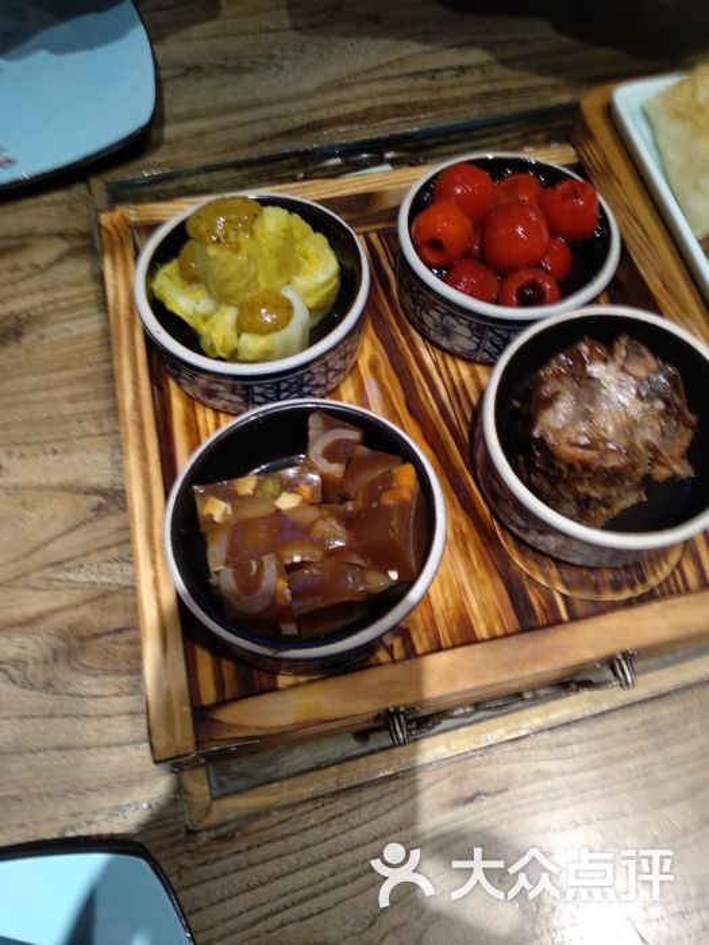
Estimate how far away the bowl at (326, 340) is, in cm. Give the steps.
Endpoints: (133, 294), (370, 294)
Real span ≈ 11.3 cm
Apparent span = 370 - 133 = 237 px
Focal length ≈ 710 px
Distance from the camera = focal length × real span / apparent span = 710 × 11.3 / 237 = 33.9 cm
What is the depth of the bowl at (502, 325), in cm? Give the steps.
Endpoints: (396, 256), (620, 256)
Real span ≈ 11.3 cm
Apparent span = 620 - 396 = 224 px
Distance from the camera = focal length × real span / apparent span = 710 × 11.3 / 224 = 35.8 cm
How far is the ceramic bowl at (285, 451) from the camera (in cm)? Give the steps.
Endpoints: (162, 531), (446, 531)
Real span ≈ 11.5 cm
Apparent span = 446 - 162 = 284 px
Distance from the camera = focal length × real span / apparent span = 710 × 11.5 / 284 = 28.8 cm
